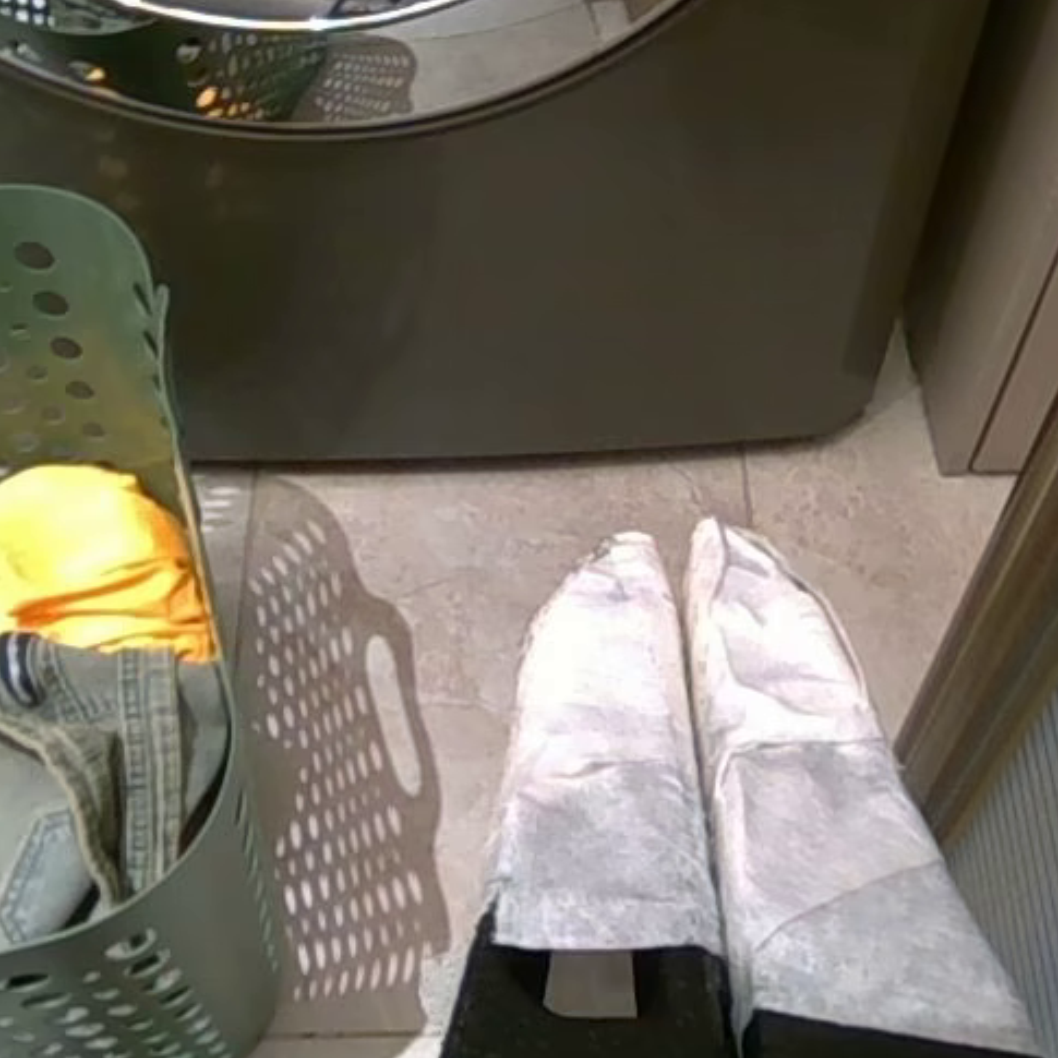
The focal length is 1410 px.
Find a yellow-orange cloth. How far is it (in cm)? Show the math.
Position in the image: (83, 568)
Edges: (76, 645), (92, 465)
Size in the image = sqrt((92 - 76)**2 + (645 - 465)**2) = 181 px
Real size ~ 10.3 cm
Distance from the camera = focal length * real size / size in the image = 1410 * 10.3 / 181 = 80.2 cm
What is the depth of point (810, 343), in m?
0.86
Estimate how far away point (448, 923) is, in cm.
78.9
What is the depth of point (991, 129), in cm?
78.5
